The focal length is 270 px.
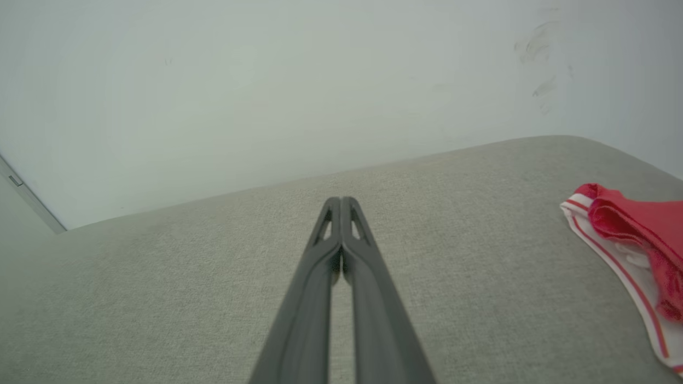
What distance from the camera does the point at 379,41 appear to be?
20.26 inches

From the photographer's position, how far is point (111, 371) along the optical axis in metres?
0.218

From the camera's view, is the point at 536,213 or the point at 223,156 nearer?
the point at 536,213

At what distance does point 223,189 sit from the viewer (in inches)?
27.57

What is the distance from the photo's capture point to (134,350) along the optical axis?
230 millimetres

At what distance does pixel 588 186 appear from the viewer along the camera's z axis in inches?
9.23

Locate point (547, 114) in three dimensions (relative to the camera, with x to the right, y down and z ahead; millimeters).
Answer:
(434, -165, 562)

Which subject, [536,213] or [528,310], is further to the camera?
[536,213]

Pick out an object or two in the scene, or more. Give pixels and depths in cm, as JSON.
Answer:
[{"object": "garment", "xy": [640, 225], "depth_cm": 17.7}]

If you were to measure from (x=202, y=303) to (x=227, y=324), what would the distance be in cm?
4.5

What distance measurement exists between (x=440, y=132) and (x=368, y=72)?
0.204 m

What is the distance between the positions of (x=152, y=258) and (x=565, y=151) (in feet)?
1.894

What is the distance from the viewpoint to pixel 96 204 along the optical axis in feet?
2.530

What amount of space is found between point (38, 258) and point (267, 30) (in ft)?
1.935

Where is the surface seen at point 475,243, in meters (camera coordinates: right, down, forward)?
(0.125, 0.048, 0.252)

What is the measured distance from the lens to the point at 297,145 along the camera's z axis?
0.628 m

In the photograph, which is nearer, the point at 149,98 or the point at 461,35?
the point at 461,35

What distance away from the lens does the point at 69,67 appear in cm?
56.9
